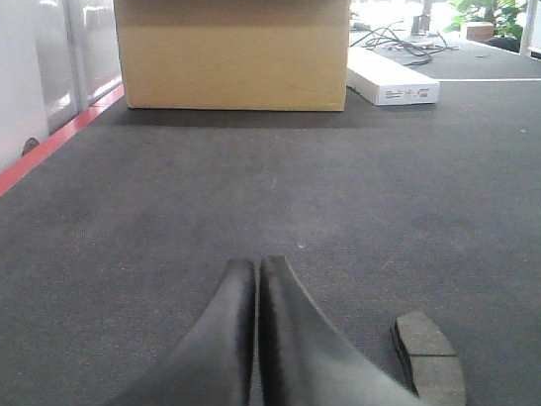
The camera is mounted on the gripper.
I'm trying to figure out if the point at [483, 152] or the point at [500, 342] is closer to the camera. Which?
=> the point at [500, 342]
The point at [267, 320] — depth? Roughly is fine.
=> 0.10 m
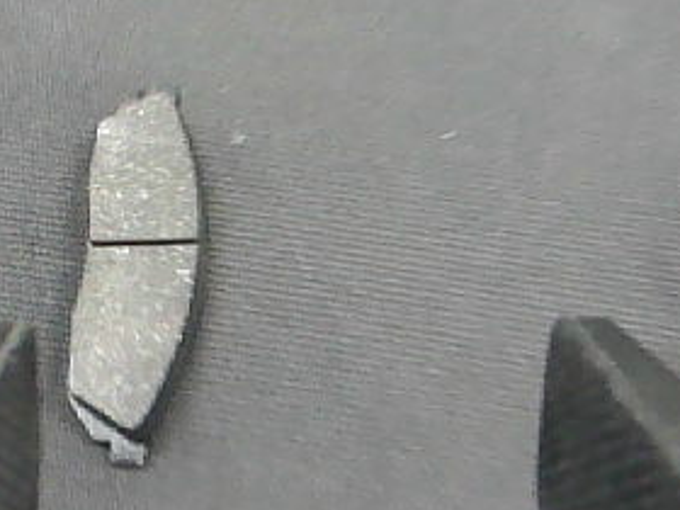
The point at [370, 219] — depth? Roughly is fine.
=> 0.37 m
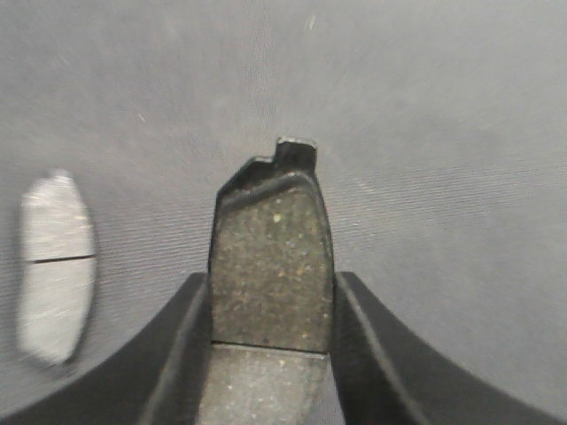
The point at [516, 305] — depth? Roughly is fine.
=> 0.35 m
